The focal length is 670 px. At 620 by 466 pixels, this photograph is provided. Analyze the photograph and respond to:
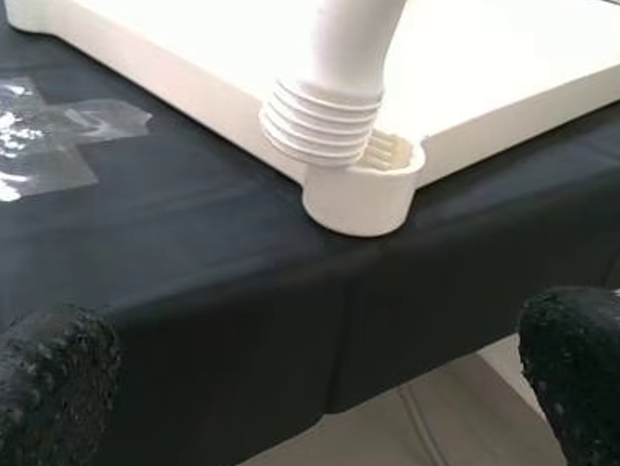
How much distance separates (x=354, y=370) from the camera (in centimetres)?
33.2

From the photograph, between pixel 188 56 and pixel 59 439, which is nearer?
pixel 59 439

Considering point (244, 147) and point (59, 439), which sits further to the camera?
point (244, 147)

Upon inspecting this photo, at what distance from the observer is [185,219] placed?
0.984 ft

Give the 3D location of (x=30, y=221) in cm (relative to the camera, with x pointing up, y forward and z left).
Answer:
(0.5, 28.8, 12.3)

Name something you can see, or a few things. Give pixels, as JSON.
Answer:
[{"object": "metal bench leg", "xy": [429, 442]}]

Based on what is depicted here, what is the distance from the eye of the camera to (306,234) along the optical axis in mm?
303

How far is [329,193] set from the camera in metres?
0.306

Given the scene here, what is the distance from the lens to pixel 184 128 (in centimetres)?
38.5

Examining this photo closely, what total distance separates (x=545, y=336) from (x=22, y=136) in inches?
12.77

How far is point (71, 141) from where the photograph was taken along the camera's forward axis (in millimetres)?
355

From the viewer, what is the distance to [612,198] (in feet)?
1.326

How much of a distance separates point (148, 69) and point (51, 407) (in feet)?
1.196

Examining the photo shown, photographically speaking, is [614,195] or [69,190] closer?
[69,190]

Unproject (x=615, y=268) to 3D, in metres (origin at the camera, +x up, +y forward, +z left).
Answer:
(-0.024, 0.447, -0.199)

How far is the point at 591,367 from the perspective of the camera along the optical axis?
0.086 m

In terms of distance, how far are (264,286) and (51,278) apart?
8.5cm

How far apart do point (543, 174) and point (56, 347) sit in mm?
353
